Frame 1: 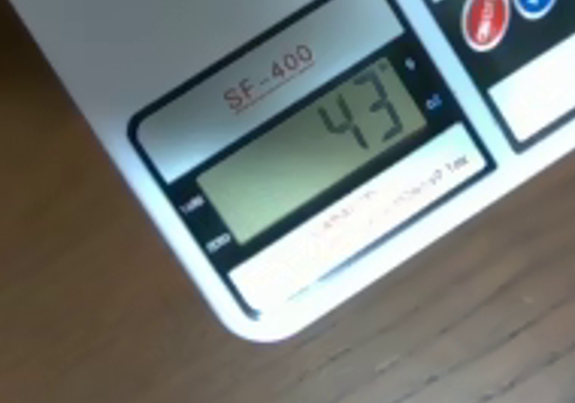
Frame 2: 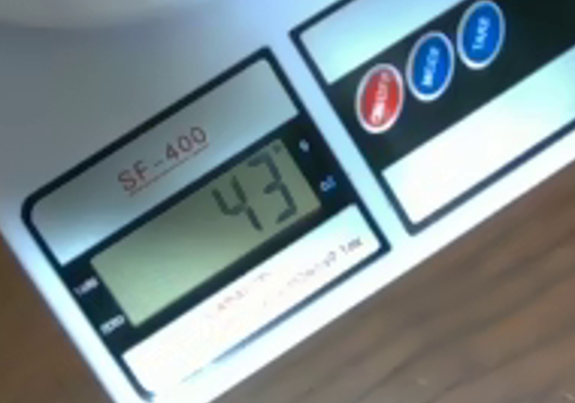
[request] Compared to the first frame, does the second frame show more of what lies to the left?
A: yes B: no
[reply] B: no
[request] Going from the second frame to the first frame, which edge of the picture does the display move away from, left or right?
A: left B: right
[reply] A: left
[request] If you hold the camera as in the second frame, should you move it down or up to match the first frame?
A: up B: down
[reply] B: down
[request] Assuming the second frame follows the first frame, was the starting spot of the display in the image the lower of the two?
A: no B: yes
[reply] A: no
